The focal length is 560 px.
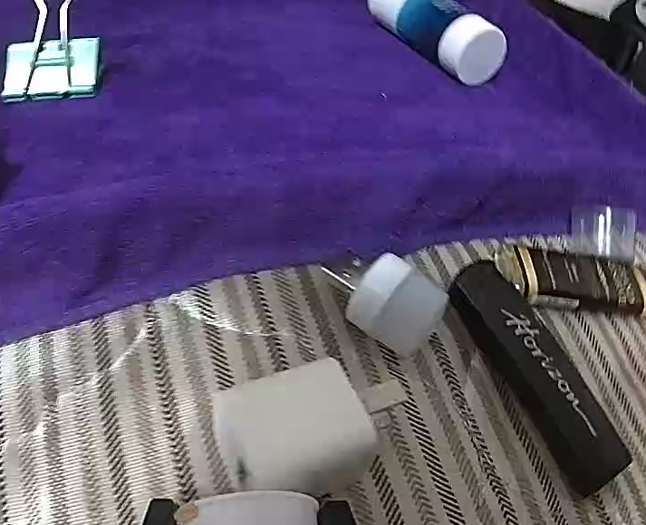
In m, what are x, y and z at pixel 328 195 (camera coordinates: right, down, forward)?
(0.002, -0.018, 0.153)

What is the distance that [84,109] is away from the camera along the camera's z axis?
209 mm

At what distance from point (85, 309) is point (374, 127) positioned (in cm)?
14.0

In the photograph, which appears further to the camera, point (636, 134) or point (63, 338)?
point (636, 134)

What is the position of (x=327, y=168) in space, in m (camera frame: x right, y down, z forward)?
(0.002, -0.026, 0.151)

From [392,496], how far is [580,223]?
0.140 metres

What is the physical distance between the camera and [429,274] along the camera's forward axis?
0.182m

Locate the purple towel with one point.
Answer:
(257, 155)

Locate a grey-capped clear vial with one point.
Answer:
(398, 300)

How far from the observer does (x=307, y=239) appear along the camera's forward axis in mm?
162

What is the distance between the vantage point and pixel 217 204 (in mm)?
142

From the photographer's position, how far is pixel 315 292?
0.553ft

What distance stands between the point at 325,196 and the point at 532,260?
0.079m

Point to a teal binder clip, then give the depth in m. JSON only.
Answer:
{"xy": [53, 60], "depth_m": 0.209}

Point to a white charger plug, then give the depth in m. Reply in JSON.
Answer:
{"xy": [298, 422], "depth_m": 0.111}

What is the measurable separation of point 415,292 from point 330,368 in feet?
0.130

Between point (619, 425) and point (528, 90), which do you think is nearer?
point (619, 425)

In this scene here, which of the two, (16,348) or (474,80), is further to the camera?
(474,80)

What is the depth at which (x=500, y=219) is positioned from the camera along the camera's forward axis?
0.626 feet

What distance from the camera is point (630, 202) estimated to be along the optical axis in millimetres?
208

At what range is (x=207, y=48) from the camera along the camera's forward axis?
0.257 meters
